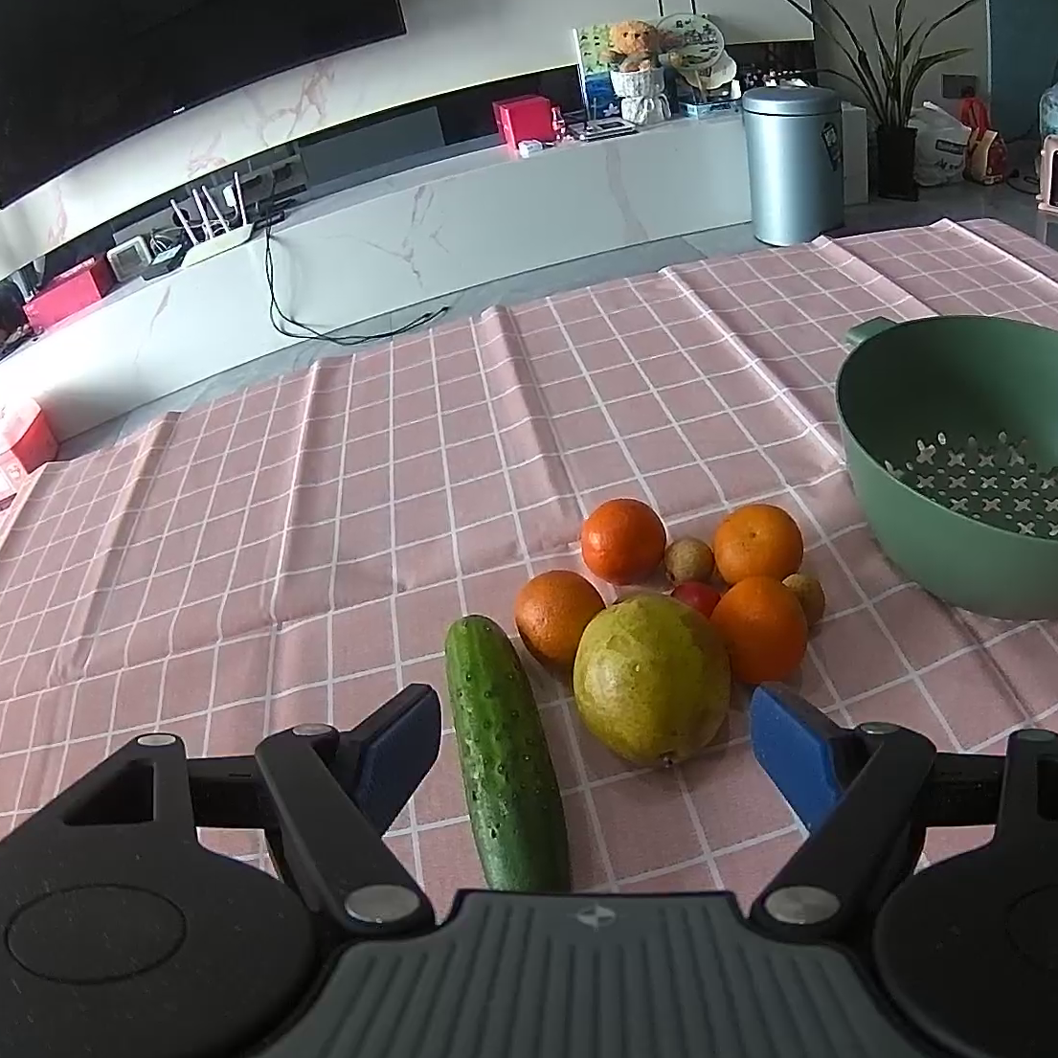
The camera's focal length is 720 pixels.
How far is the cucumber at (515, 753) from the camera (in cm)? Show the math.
Actual span ≈ 3.6 cm
Edges: (460, 764), (549, 747)
Span in pixels = √((549 − 460)² + (764 − 747)²) = 91 px
Depth = focal length × actual span / span in pixels = 720 × 3.6 / 91 = 28.5 cm
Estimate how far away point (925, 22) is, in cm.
173.6
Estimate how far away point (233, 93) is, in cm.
143.2
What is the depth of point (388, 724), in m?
0.118
